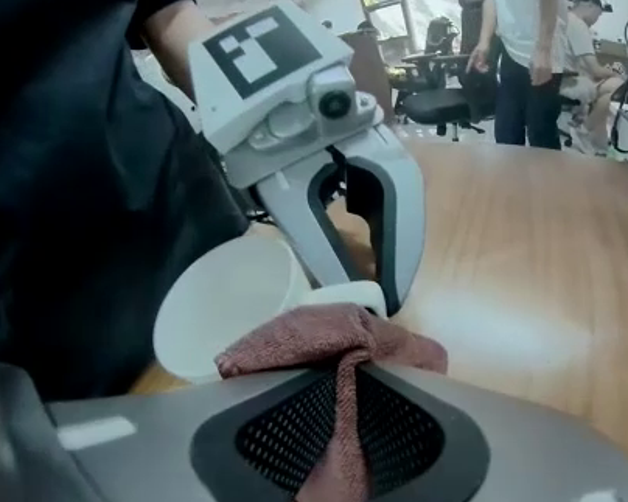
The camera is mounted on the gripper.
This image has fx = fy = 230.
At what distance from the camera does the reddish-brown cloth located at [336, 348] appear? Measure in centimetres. about 10.3 centimetres
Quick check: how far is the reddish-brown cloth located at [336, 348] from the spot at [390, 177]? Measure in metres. about 0.099 metres
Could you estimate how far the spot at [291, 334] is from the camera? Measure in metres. about 0.104 metres
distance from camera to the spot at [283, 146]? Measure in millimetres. about 133 millimetres
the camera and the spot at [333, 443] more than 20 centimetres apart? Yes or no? no
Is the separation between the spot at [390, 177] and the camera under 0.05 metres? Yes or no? no
